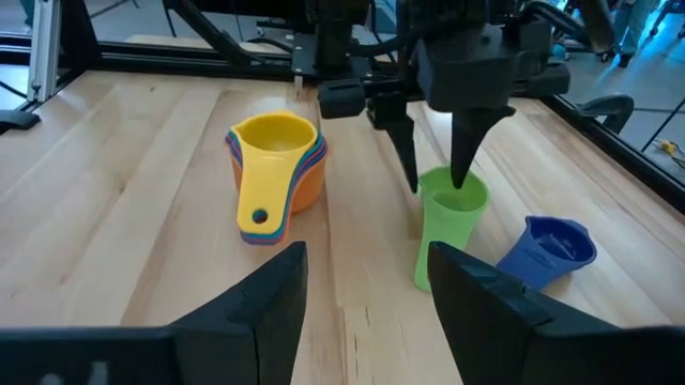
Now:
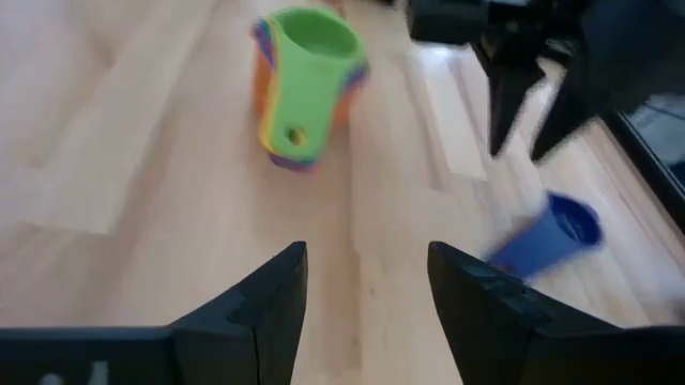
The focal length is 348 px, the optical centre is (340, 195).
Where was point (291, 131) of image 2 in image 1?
[257, 215]
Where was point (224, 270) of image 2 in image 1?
hidden
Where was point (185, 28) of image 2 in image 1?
[182, 149]
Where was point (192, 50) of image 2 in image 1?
[187, 166]
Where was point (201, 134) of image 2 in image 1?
[195, 231]
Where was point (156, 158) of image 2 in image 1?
[157, 258]
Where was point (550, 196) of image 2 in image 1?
[528, 220]
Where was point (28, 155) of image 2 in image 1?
[55, 275]
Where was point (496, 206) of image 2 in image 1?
[479, 241]
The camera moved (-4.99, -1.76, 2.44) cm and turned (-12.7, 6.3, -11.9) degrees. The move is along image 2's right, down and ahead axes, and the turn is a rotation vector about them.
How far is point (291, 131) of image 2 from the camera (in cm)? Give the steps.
Same point in image 1: (257, 215)
Lens distortion: small
Corrected for the turn = (257, 215) rotated by (12.7, -6.3, 11.9) degrees = (219, 114)
Shift in x = 219 - 291 = -72 px
Pixels from centre = 219 - 340 = -121 px
Depth = (focal length × move right - pixels from centre × move ahead) / shift = (348 × (-4.99) - (-121) × 2.44) / (-72) = (-1736.52 - (-295.24)) / (-72) = -1441.28 / (-72) = 20.0 cm
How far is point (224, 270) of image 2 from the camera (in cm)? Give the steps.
Same point in image 1: hidden, so can't triangulate
Depth by eye ≈ 19.3 cm
